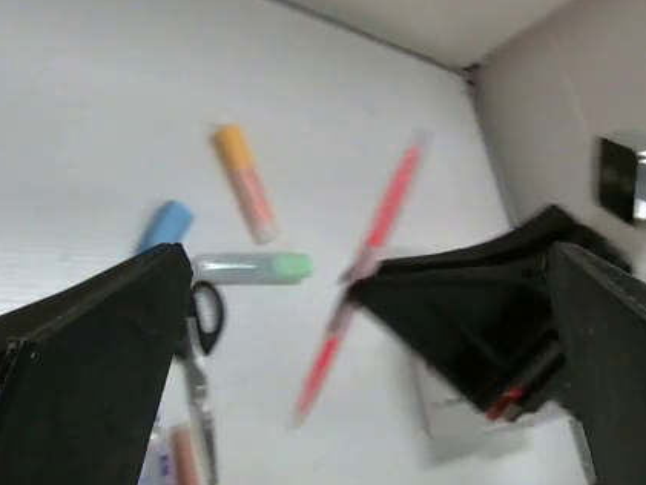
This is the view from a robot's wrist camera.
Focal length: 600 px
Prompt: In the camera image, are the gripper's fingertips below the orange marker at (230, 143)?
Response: Yes.

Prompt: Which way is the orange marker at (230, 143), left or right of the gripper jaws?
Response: Looks like left.

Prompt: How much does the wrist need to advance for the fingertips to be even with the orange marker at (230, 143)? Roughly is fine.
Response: 311mm forward.

